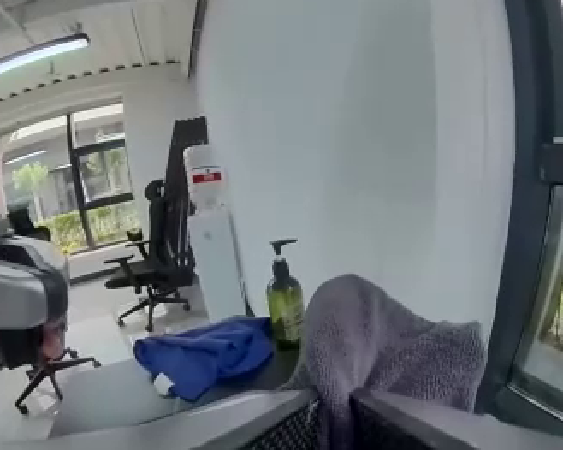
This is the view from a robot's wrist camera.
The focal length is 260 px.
Point (x=257, y=423) is at a depth of 6.8 cm.
From where the picture was taken, point (x=274, y=286) is about 41.3 cm away.
The straight-line distance between point (x=274, y=286) and point (x=505, y=82) is 49.1 cm.
Comparing how far point (x=161, y=94) and point (x=382, y=159) are from the camera, the nearer is point (x=382, y=159).
Looking at point (x=505, y=82) and point (x=260, y=53), the camera sits closer to point (x=505, y=82).
The estimated depth of point (x=235, y=286) from the camera is 192.0 cm.
